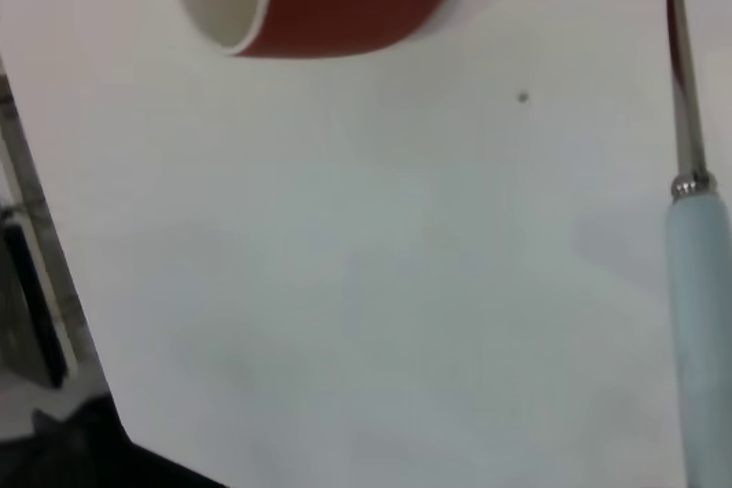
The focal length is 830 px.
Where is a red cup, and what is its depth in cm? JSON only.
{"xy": [254, 21], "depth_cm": 29.1}
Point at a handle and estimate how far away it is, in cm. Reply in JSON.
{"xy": [728, 450], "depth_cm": 11.4}
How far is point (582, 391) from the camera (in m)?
0.349
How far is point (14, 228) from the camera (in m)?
1.314
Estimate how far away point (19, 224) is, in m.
1.307
